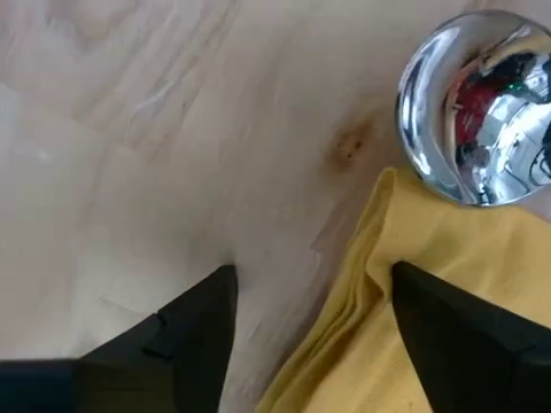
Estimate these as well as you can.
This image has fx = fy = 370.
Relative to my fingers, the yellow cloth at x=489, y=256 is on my right.
